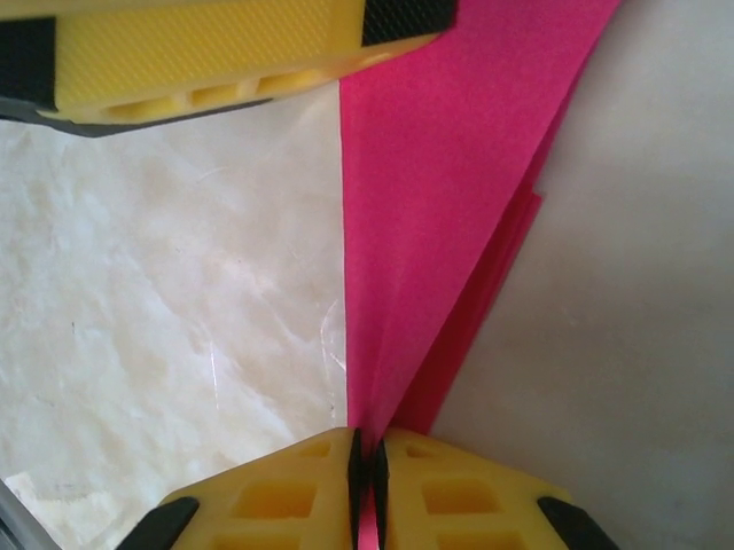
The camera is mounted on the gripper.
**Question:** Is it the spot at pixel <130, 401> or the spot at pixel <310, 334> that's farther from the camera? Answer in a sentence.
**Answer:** Between the spot at pixel <130, 401> and the spot at pixel <310, 334>, the one lying at greater depth is the spot at pixel <130, 401>.

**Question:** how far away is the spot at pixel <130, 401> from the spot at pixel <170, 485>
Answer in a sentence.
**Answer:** Measured in 3D, the distance from the spot at pixel <170, 485> to the spot at pixel <130, 401> is 2.9 centimeters.

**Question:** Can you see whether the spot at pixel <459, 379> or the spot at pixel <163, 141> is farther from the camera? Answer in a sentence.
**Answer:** Looking at the spot at pixel <459, 379> and the spot at pixel <163, 141>, the one further back is the spot at pixel <163, 141>.

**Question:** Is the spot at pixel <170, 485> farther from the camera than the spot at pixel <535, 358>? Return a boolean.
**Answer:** True

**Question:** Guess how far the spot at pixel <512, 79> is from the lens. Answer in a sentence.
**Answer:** The distance between the camera and the spot at pixel <512, 79> comes out to 7.1 centimeters.

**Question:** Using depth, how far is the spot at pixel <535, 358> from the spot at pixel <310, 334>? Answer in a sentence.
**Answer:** In the real scene, the spot at pixel <535, 358> and the spot at pixel <310, 334> are separated by 4.8 centimeters, point to point.

